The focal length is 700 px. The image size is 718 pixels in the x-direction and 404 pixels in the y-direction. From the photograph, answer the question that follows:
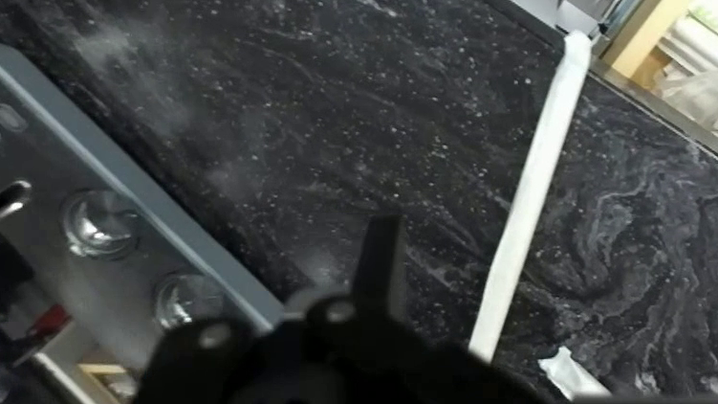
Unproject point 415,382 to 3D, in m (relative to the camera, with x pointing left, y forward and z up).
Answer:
(-0.007, 0.092, -0.023)

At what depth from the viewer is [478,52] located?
1.036 feet

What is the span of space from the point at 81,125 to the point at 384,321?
29.3 centimetres

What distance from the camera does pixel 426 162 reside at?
348 mm

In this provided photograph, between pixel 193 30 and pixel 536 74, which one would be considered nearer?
pixel 536 74

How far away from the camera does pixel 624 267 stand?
34.8 cm

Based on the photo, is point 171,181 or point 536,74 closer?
point 536,74

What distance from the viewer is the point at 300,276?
0.394m

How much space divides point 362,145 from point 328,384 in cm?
24.3

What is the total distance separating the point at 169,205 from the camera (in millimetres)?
375

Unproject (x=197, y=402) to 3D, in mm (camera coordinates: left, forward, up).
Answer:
(21, 99, -26)

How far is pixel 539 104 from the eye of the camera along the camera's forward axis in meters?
0.320

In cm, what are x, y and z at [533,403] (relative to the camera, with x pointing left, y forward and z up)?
(-2.2, 8.6, -2.5)

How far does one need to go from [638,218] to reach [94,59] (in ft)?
0.929

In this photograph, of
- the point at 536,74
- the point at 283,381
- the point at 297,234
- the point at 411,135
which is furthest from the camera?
the point at 297,234

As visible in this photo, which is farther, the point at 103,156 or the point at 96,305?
the point at 103,156

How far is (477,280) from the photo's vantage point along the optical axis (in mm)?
371

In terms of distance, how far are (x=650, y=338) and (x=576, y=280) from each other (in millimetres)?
52

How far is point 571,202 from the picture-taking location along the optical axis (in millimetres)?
340

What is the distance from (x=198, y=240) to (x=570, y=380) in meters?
0.210

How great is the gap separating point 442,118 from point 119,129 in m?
0.169

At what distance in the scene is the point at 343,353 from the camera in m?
0.108

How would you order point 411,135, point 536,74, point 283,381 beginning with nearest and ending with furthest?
point 283,381 < point 536,74 < point 411,135
